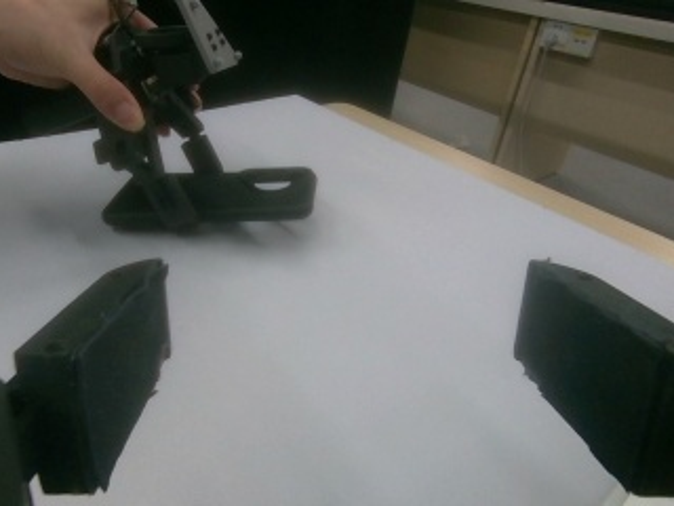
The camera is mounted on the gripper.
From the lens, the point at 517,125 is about 1735 millimetres away.
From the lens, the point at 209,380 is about 247 millimetres away.
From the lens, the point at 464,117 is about 2390 millimetres away.
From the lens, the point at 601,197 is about 2061 millimetres away.
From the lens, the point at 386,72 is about 1489 millimetres away.
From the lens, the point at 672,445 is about 72 millimetres away.
